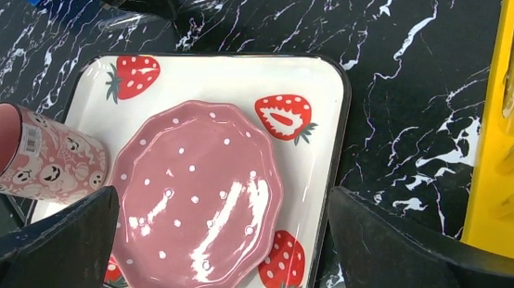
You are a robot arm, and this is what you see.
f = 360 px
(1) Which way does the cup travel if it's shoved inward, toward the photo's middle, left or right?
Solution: right
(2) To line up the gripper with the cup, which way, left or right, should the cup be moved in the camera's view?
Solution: right
